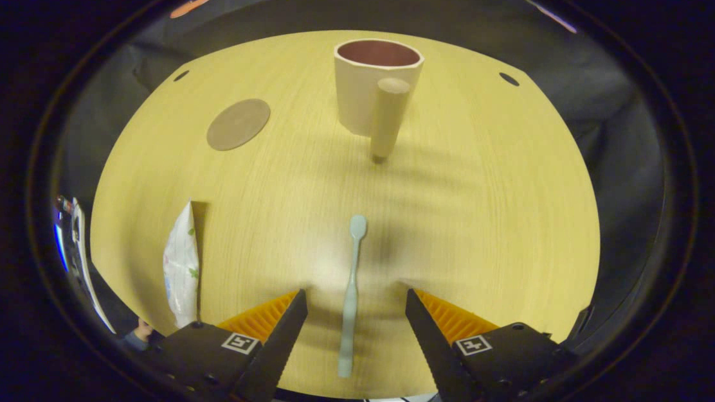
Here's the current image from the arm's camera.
[INFO] point (406,279) camera distance: 163 mm
[INFO] the tabletop at (493,215) camera range: 186 mm
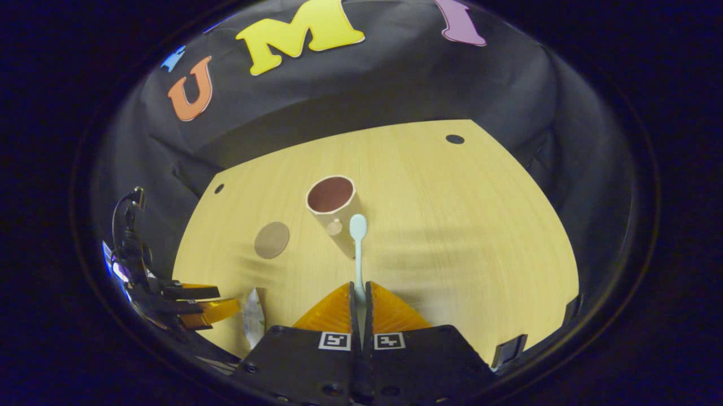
[INFO] point (403,234) camera distance: 309 mm
[INFO] the cup at (332,204) camera range: 305 mm
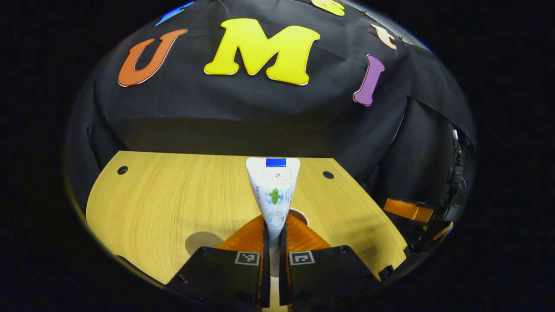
[INFO] point (289,239) camera distance: 89 mm
[INFO] point (340,202) camera range: 440 mm
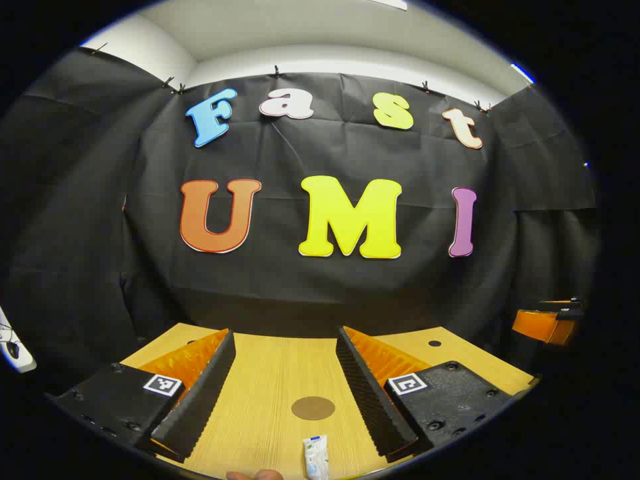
[INFO] point (270,279) camera distance: 626 mm
[INFO] the wooden desktop at (265,400) camera range: 303 mm
